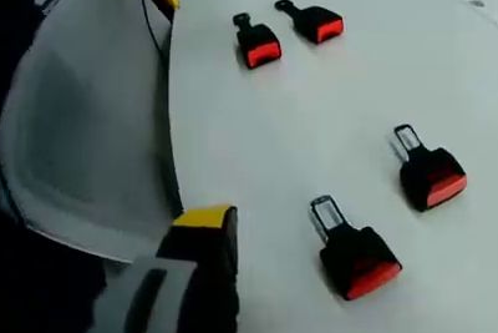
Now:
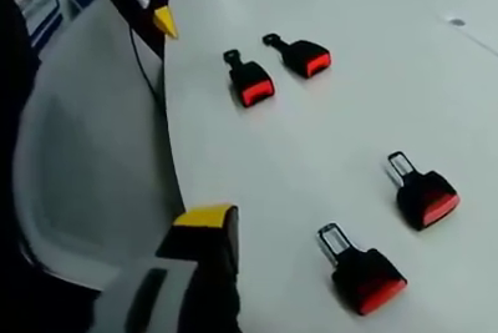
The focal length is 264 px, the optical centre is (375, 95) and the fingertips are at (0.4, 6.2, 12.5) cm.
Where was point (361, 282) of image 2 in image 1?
[352, 263]
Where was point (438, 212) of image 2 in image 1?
[444, 193]
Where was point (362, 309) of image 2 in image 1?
[350, 294]
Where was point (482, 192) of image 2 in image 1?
[490, 175]
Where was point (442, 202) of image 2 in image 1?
[448, 183]
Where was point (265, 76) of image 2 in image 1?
[273, 39]
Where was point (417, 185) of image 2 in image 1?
[423, 161]
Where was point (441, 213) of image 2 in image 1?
[446, 195]
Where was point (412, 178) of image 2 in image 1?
[418, 154]
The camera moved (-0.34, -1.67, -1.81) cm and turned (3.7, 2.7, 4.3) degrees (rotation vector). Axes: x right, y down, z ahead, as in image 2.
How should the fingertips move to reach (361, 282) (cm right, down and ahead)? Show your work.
Match in image 1: (352, 263)
Lens distortion: too large to triangulate
Estimated depth ≈ 16.9 cm
Right of the camera ≈ -1.1 cm
Down from the camera ≈ 14.7 cm
From the fingertips = (right, down, depth) - fingertips = (-1.1, 14.7, 16.9) - (0.4, 6.2, 12.5) = (-1.5, 8.5, 4.4) cm
Would the fingertips close on that exact spot? no
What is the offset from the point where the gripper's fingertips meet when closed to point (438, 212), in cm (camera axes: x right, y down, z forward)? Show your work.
Match in image 1: (444, 193)
Lens distortion: too large to triangulate
Estimated depth ≈ 22.6 cm
Right of the camera ≈ 5.9 cm
Down from the camera ≈ 11.0 cm
From the fingertips = (right, down, depth) - fingertips = (5.9, 11.0, 22.6) - (0.4, 6.2, 12.5) = (5.5, 4.8, 10.1) cm
Would the fingertips close on that exact spot? no
